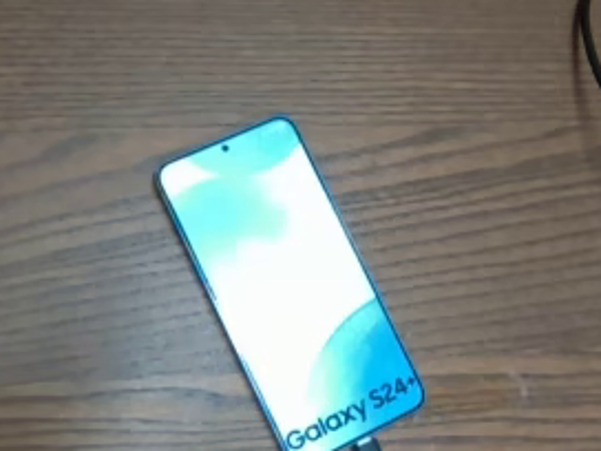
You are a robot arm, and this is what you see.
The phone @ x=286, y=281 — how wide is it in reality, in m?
0.075 m or so.
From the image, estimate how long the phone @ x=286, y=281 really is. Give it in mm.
Estimated 157 mm.
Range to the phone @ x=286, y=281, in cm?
It's roughly 34.2 cm from the lens.
